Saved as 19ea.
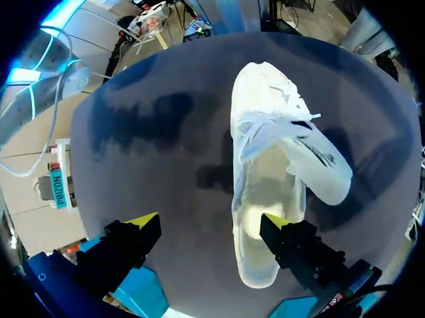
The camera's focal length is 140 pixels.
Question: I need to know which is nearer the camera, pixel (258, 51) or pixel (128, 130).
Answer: pixel (258, 51)

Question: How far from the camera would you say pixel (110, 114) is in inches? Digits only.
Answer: 12.5

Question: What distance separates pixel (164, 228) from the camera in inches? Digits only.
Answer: 11.2

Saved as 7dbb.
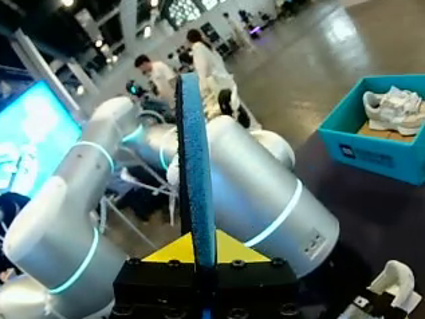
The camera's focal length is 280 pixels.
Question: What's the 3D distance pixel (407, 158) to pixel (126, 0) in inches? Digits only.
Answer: 309.2

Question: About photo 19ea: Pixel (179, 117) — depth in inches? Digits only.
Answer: 9.6

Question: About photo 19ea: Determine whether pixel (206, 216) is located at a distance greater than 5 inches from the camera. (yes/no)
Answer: yes

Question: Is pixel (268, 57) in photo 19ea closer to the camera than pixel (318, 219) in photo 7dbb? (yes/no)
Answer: yes

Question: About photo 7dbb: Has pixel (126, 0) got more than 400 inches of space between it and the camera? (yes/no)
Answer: no

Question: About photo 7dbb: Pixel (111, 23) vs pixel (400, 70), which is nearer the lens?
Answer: pixel (400, 70)

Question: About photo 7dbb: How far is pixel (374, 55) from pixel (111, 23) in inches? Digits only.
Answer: 262.3

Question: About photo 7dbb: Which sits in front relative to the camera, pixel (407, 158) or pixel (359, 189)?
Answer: pixel (407, 158)

